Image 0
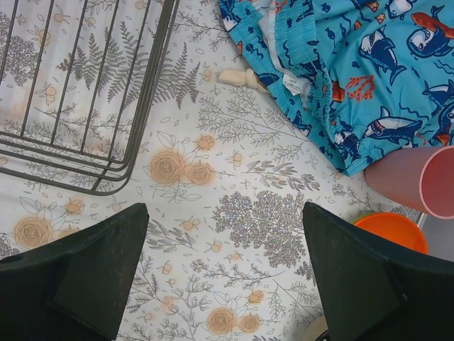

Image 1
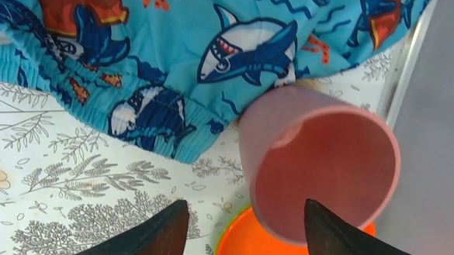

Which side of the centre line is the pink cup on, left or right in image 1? Right.
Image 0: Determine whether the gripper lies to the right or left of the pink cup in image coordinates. Left.
